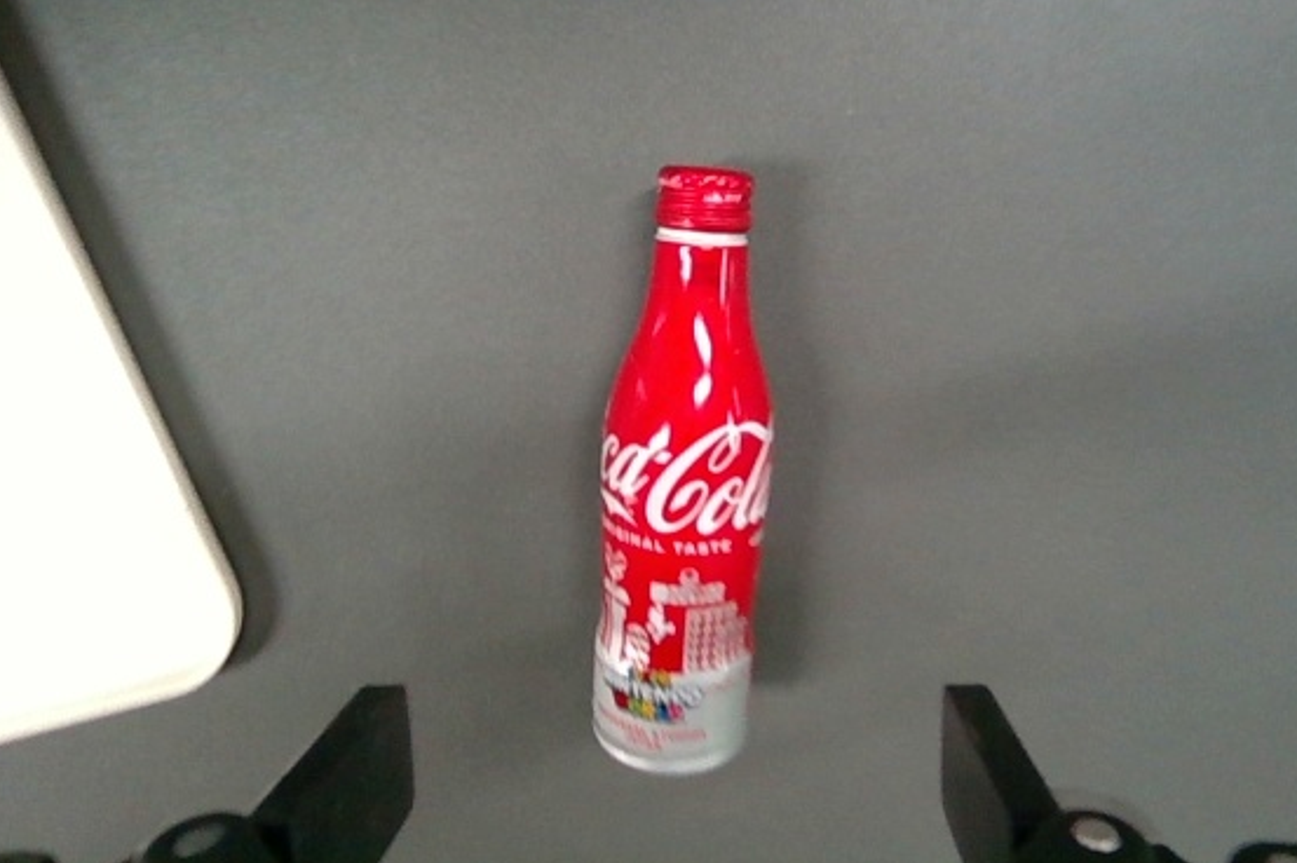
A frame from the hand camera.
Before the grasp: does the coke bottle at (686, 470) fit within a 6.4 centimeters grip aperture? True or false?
True
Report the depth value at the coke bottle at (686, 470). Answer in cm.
Roughly 25 centimeters from the viewpoint.
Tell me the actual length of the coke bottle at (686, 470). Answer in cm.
It's about 18 centimeters long.
